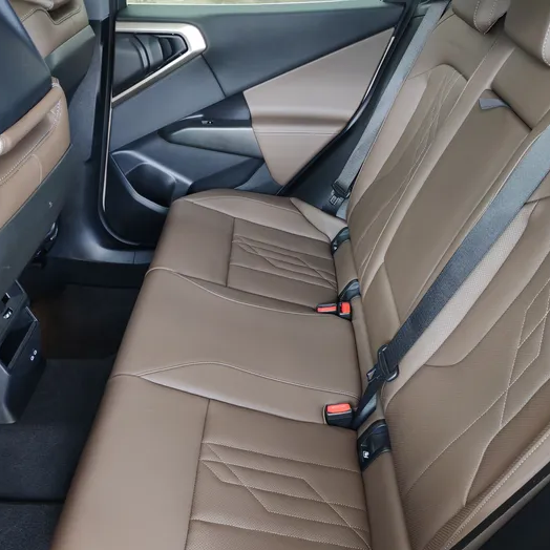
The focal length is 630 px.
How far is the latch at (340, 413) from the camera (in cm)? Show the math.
Edge pixels: (323, 415), (354, 415)
Physical size ≈ 5.6 cm
Size in pixels = 354 - 323 = 31 px
Depth = focal length · physical size / size in pixels = 630 · 5.6 / 31 = 113.8 cm
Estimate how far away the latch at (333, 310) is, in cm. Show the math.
Edge pixels: (316, 307), (352, 315)
Physical size ≈ 8.5 cm
Size in pixels = √((352 - 316)² + (315 - 307)²) = 37 px
Depth = focal length · physical size / size in pixels = 630 · 8.5 / 37 = 144.7 cm
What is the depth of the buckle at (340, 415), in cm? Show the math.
Edge pixels: (323, 415), (353, 415)
Physical size ≈ 5.6 cm
Size in pixels = 353 - 323 = 30 px
Depth = focal length · physical size / size in pixels = 630 · 5.6 / 30 = 117.6 cm
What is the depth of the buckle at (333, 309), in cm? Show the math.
Edge pixels: (316, 306), (352, 314)
Physical size ≈ 8.5 cm
Size in pixels = √((352 - 316)² + (314 - 306)²) = 37 px
Depth = focal length · physical size / size in pixels = 630 · 8.5 / 37 = 144.7 cm
